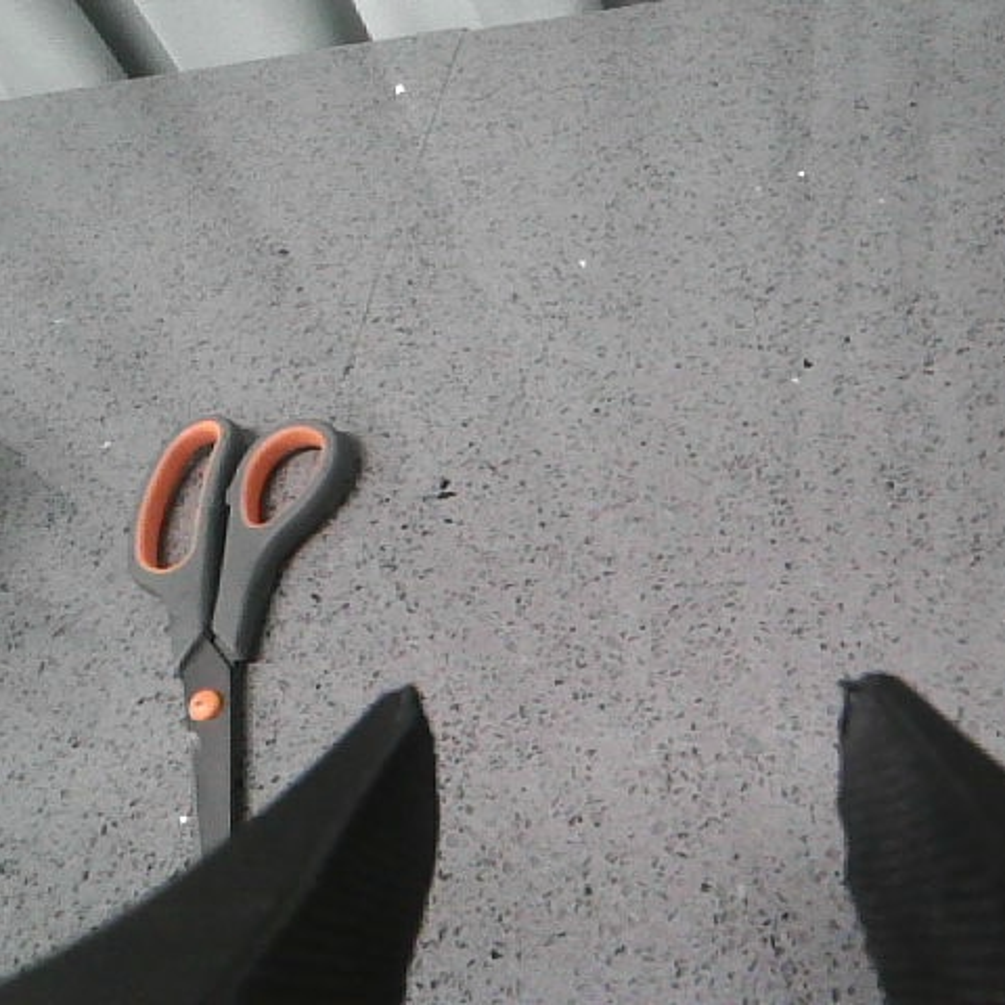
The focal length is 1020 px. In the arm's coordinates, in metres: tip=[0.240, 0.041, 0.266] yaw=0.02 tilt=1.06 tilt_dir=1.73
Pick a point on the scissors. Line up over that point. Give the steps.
Scissors: pixel (220, 578)
Spot straight below the gripper: below the image
Offset right in the image ≈ -0.177 m
Offset up in the image ≈ 0.144 m
Image right, in the arm's axes = (cos(yaw), sin(yaw)) = (cos(0.02), sin(0.02)) = (1.000, 0.020)
Image up, in the arm's axes = (-sin(yaw), cos(yaw)) = (-0.020, 1.000)
Move = offset right × image right + offset up × image up = -0.177 × (1.000, 0.020) + 0.144 × (-0.020, 1.000) = (-0.180, 0.140) m
Goal = tip + move = (0.240, 0.041) + (-0.180, 0.140) = (0.060, 0.181) m
Length of the move = √((-0.180)² + 0.140²) = 0.228 m
Lined up already (within 0.02 m)? 0.228 ≥ 0.02, so no
